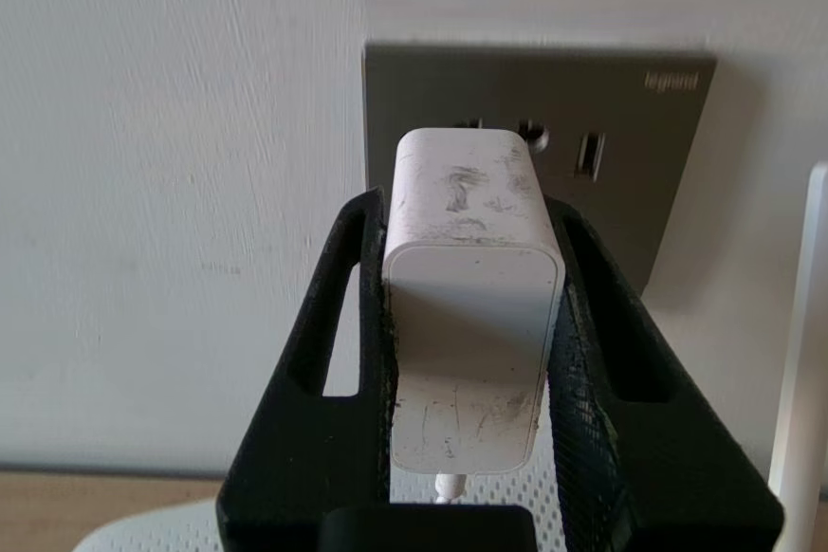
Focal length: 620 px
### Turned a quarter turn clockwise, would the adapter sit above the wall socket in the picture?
yes

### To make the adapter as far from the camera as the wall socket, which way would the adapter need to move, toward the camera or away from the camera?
away from the camera

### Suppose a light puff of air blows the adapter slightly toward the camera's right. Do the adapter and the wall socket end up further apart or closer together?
closer together

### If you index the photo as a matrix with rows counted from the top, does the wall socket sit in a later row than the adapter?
no

